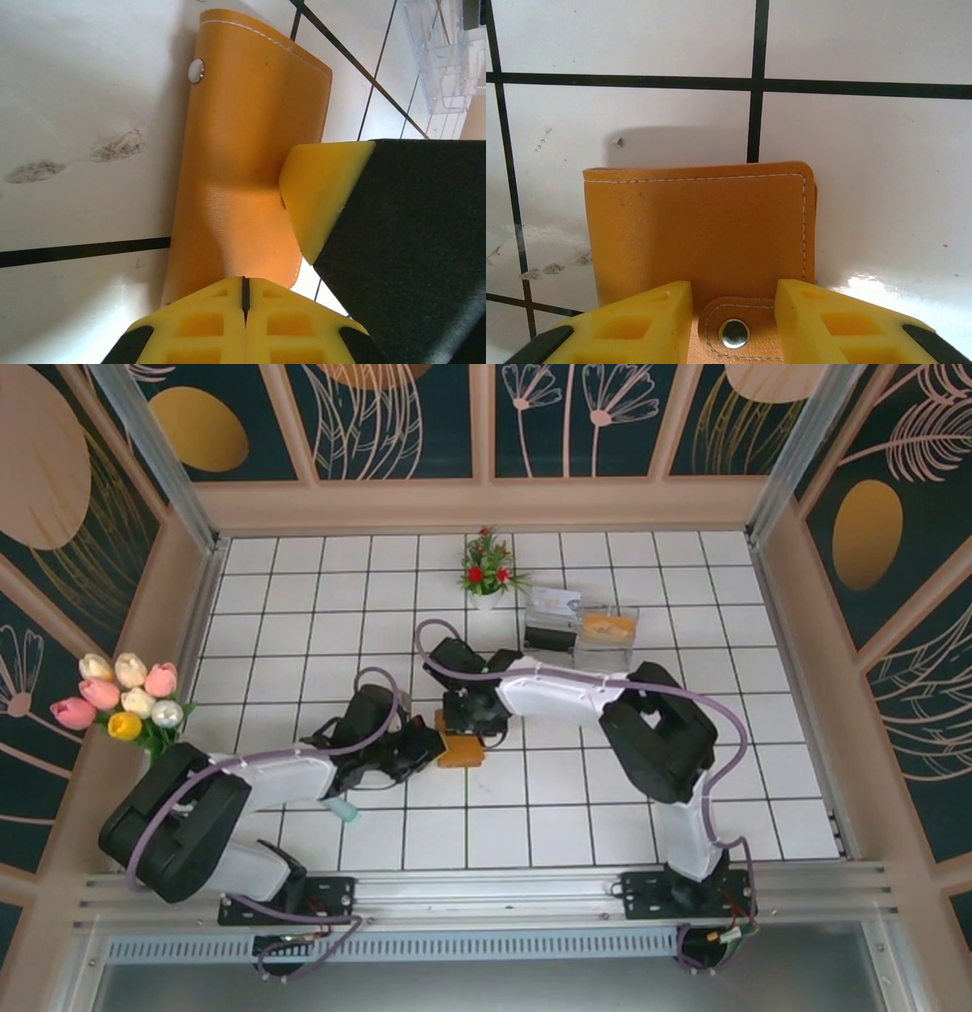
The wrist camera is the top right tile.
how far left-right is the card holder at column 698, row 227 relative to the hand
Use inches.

Should be 0.4 inches left.

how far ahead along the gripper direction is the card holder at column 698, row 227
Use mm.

7 millimeters from the fingertips.

